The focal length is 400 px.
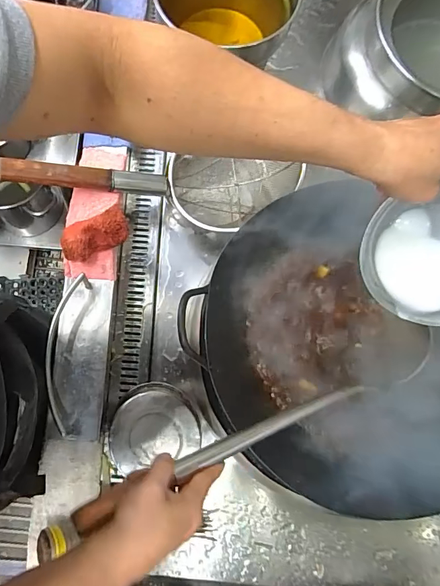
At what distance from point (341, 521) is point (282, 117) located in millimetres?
655

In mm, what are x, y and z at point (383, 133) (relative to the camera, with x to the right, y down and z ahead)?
(125, -129, 352)

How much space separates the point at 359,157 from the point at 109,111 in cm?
20.8

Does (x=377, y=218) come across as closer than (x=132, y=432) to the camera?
Yes

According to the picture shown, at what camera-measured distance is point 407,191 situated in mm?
392

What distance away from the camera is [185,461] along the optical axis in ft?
1.432

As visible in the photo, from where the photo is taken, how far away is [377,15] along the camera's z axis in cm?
79.2

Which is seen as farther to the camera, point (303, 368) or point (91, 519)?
point (303, 368)

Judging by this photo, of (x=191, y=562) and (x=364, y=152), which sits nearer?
(x=364, y=152)

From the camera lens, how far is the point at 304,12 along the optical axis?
0.938 m

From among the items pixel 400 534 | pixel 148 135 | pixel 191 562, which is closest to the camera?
pixel 148 135

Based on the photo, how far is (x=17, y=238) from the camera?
3.972 feet

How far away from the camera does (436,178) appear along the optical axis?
37.6cm

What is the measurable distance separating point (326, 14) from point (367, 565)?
1.078 meters

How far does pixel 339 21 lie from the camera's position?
915mm

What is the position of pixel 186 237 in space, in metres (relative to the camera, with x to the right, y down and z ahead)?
(-0.076, -0.110, 0.783)

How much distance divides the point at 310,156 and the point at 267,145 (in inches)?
1.53

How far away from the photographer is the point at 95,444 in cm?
58.1

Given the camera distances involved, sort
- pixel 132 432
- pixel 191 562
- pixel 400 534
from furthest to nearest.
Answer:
1. pixel 400 534
2. pixel 191 562
3. pixel 132 432

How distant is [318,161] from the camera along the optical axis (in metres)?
0.364

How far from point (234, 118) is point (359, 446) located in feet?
1.402

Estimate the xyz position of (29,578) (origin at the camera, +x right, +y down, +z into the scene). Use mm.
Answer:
(-162, 238, 320)

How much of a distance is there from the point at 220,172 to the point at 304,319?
32.8cm
